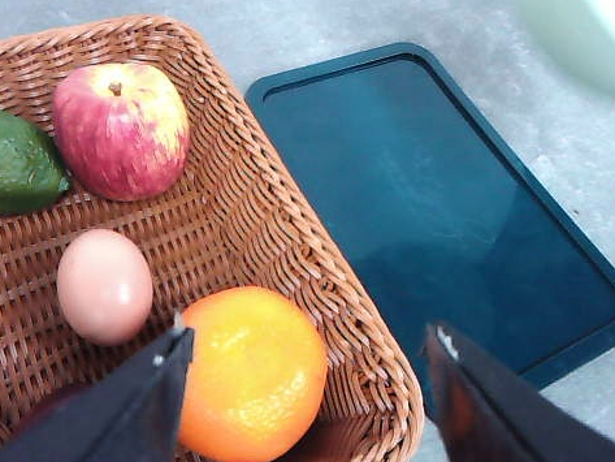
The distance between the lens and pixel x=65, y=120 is 302 millimetres.
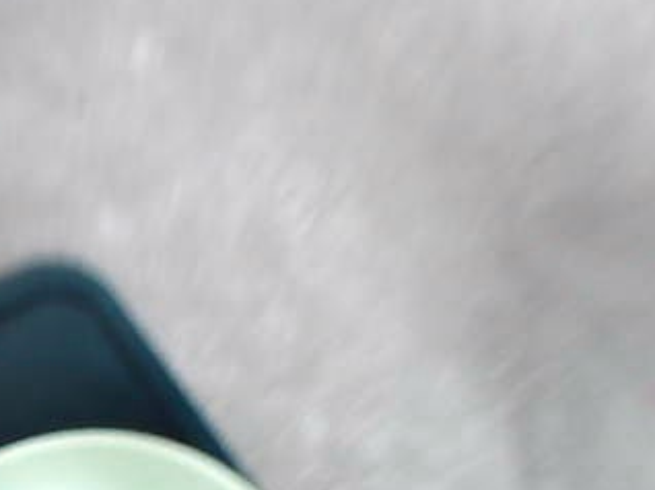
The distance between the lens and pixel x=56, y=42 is 412 millimetres.
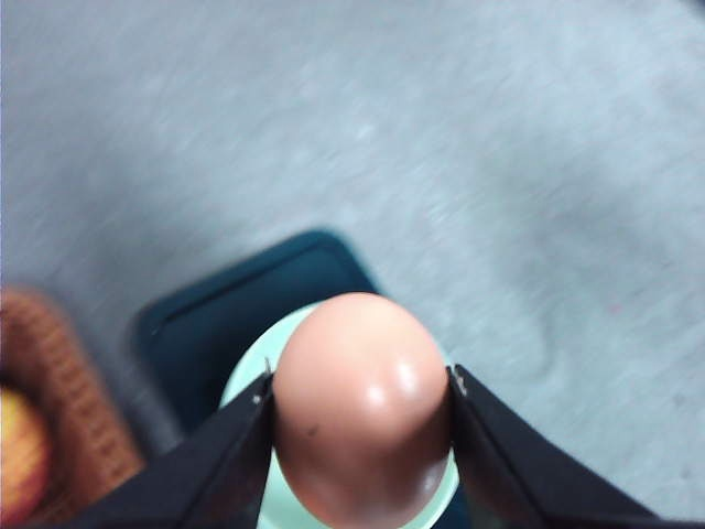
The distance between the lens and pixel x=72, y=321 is 320 millimetres.
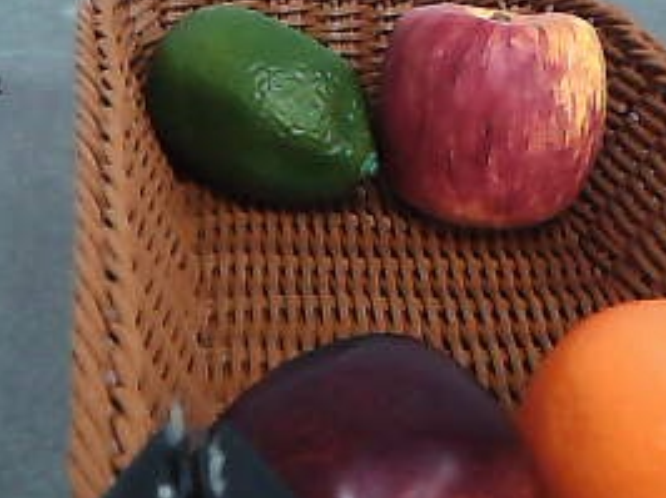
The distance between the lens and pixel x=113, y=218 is 265 millimetres.
